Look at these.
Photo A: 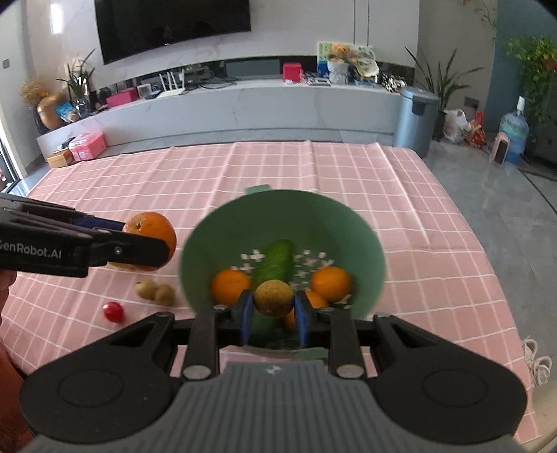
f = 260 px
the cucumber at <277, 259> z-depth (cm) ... 29
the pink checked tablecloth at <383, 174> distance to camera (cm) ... 47
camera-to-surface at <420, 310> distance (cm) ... 27
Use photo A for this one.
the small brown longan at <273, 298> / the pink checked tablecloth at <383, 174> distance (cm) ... 43
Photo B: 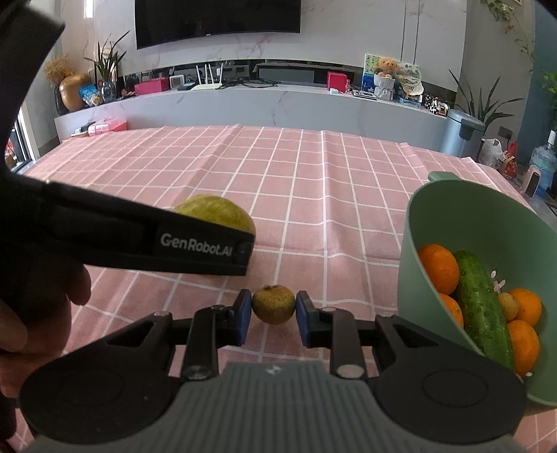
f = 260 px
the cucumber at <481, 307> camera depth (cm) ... 13
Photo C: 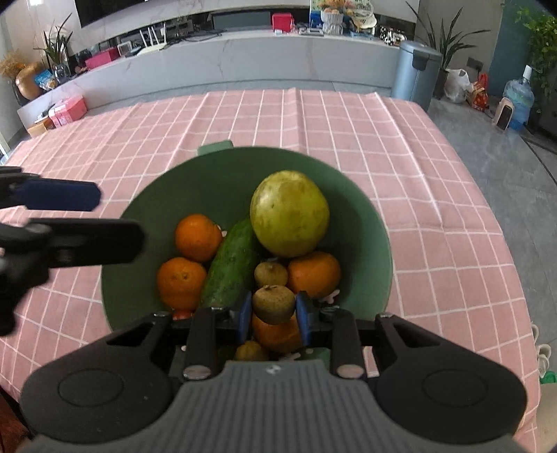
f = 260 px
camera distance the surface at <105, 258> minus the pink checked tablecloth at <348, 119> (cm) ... -30
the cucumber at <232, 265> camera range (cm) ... 19
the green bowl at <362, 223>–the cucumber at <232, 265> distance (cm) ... 10
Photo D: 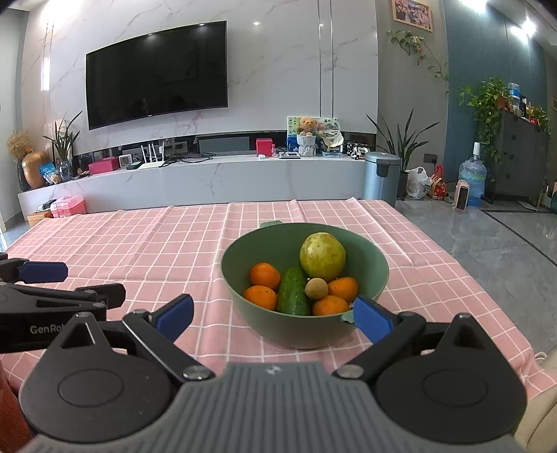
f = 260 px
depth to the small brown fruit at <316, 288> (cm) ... 30
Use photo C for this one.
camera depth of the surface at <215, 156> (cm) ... 21
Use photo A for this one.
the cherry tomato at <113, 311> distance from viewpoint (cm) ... 26
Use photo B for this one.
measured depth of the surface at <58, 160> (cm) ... 43
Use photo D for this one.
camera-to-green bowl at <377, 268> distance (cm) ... 30
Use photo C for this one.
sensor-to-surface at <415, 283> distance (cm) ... 22
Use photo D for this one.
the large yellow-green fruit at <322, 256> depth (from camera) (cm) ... 32
